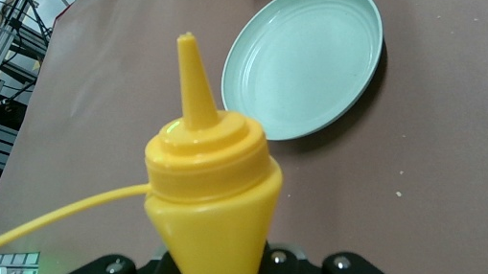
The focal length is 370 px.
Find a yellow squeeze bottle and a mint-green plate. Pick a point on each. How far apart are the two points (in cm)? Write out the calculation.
Yellow squeeze bottle: pixel (215, 176), depth ≈ 10.4 cm
Mint-green plate: pixel (303, 59), depth ≈ 42.3 cm
Gap in the image plane ≈ 8.9 cm
Depth gap = 42.3 − 10.4 = 31.9 cm
Total distance = √(gap in the image plane² + depth gap²) = √(8.9² + 31.9²) = 33.1 cm
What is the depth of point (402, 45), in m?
0.365
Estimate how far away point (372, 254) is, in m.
0.293
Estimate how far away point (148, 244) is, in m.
0.439
